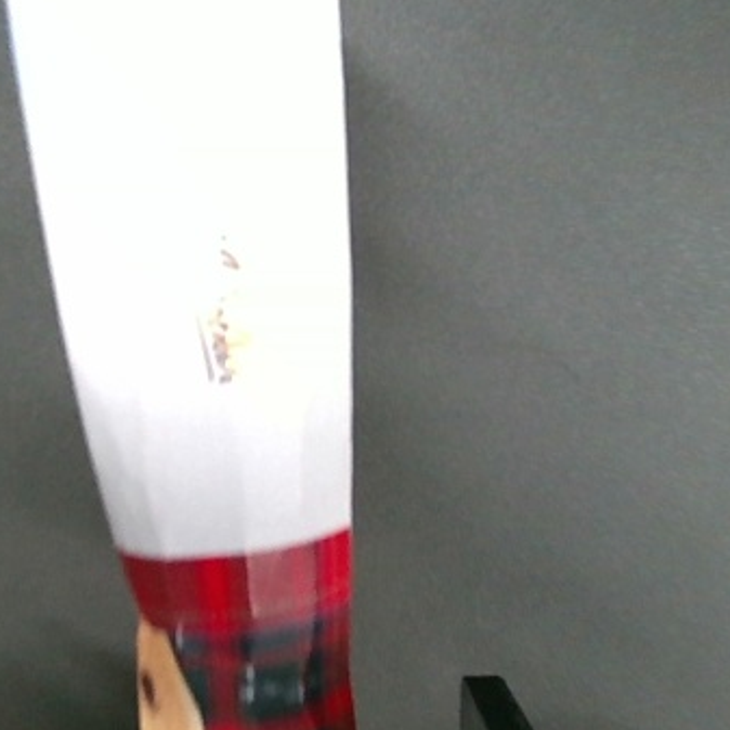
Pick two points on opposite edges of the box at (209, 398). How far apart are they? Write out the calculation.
Actual size ≈ 3.4 cm
Opposite edges: (79, 406), (350, 390)
Size in pixels = √((350 − 79)² + (406 − 390)²) = 271 px
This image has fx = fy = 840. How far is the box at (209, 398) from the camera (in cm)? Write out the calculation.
Depth = focal length × actual size ÷ size in pixels = 840 × 3.4 ÷ 271 = 10.5 cm
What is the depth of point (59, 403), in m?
0.20
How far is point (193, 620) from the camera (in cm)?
10.9
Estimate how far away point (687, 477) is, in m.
0.20
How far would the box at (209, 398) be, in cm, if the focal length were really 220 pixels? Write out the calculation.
Depth = focal length × actual size ÷ size in pixels = 220 × 3.4 ÷ 271 = 2.8 cm
